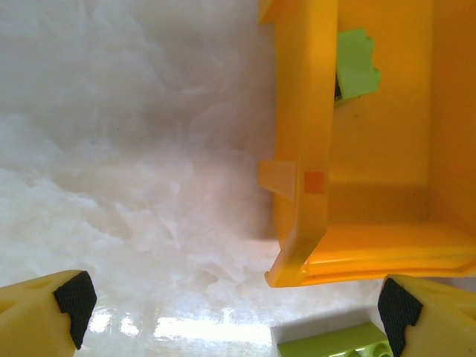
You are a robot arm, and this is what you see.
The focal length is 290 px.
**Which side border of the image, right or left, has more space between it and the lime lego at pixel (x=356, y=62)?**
left

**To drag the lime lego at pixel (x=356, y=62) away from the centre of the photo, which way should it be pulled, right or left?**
right

